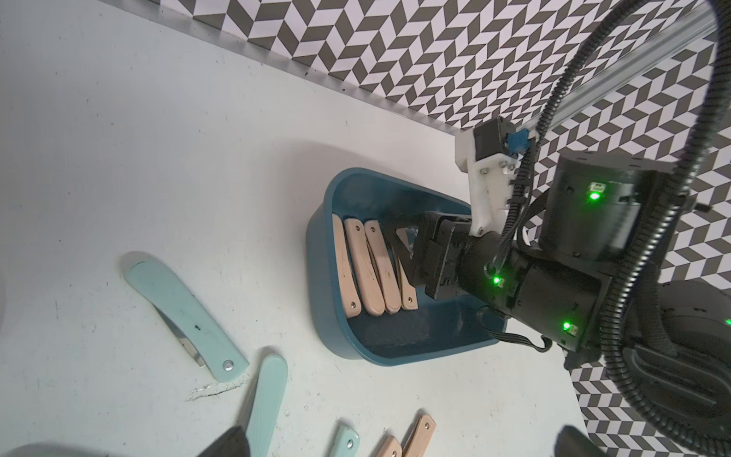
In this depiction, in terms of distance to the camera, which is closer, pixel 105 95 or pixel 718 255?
pixel 105 95

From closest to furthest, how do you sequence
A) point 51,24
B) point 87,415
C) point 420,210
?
point 87,415
point 51,24
point 420,210

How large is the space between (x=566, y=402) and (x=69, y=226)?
709 millimetres

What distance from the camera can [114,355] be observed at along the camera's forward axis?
0.20m

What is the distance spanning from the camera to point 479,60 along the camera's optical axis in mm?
473

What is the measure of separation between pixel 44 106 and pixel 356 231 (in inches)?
9.53

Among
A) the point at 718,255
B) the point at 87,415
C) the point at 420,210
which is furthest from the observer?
the point at 718,255

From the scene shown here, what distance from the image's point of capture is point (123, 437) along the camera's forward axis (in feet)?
0.60

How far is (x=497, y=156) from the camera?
246mm

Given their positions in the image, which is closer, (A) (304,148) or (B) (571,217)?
(B) (571,217)

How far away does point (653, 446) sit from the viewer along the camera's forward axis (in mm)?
517

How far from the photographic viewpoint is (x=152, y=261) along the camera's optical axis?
0.720 ft

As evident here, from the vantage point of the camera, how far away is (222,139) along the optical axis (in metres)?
0.30

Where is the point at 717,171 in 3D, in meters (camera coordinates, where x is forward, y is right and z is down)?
(0.476, 0.582, -0.091)

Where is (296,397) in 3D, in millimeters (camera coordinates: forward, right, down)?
(250, -56, 132)

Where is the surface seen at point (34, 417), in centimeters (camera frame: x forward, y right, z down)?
(16.9, -17.4, 9.3)

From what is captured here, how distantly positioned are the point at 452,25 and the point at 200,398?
1.503ft

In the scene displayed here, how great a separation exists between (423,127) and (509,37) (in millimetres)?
163

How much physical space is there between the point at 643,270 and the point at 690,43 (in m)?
0.60

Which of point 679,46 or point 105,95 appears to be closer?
point 105,95

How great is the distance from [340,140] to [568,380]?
592 mm

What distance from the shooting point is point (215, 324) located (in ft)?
0.74

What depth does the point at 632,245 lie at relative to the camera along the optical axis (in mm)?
168
